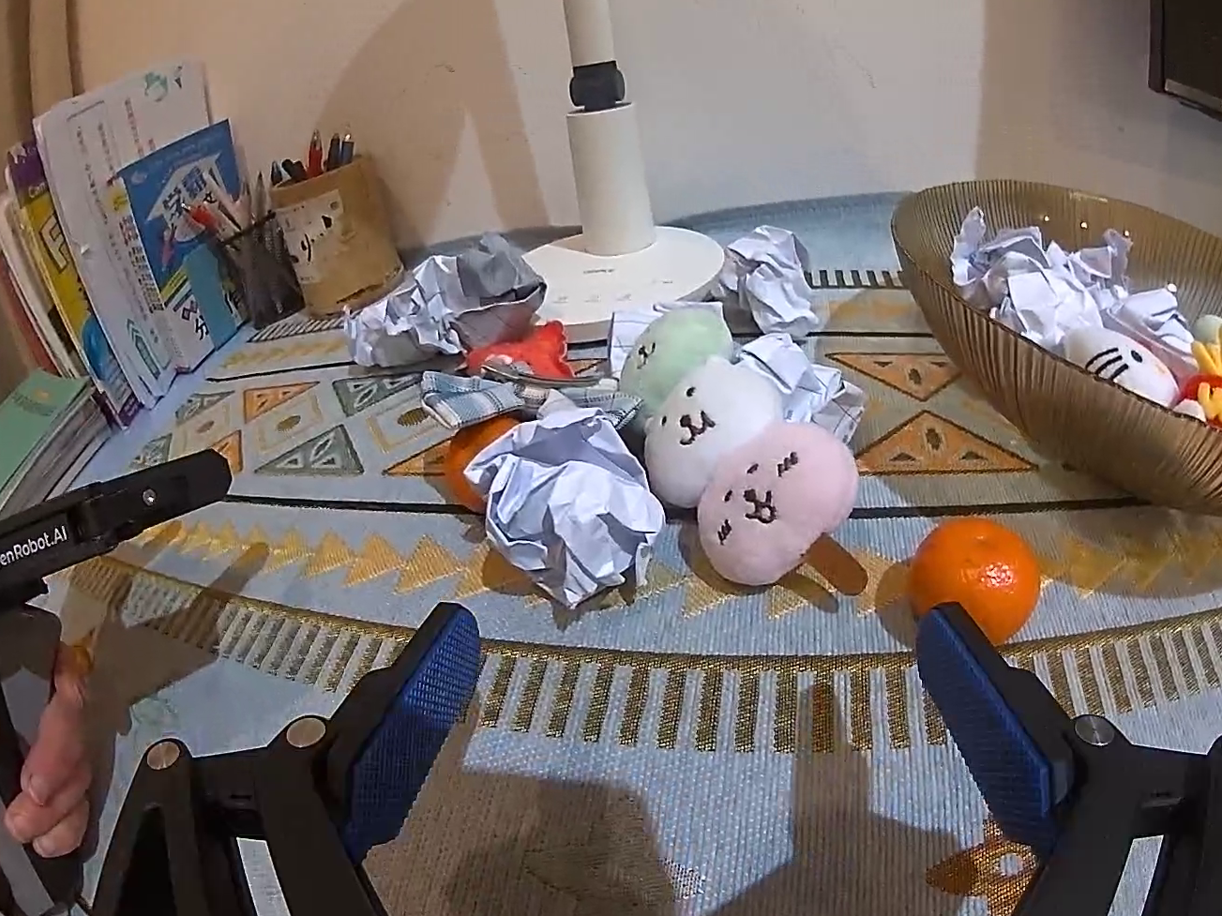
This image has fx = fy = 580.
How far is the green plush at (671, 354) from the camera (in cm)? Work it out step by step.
Physical size ≈ 4.6 cm
Edge pixels: (623, 393), (720, 317)
Apparent size = √((720 − 623)² + (393 − 317)²) = 123 px
Depth = focal length × physical size / apparent size = 580 × 4.6 / 123 = 21.7 cm
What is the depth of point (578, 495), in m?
0.157
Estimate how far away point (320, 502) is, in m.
0.230
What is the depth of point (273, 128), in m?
0.380
